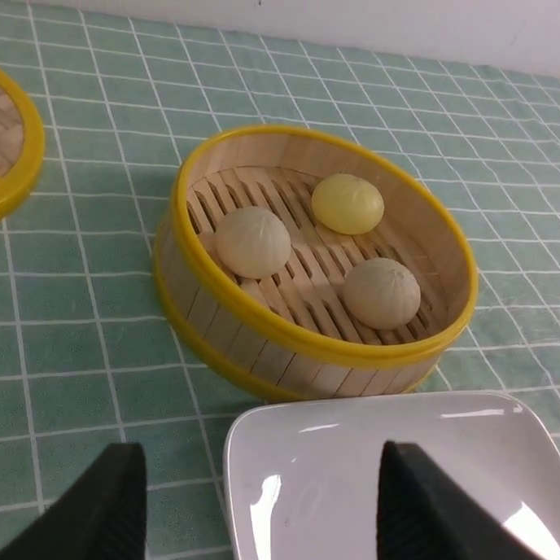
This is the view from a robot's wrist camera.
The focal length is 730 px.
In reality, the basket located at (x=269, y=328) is 19.8 cm wide.
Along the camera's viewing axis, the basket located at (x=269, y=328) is 43.1 cm out.
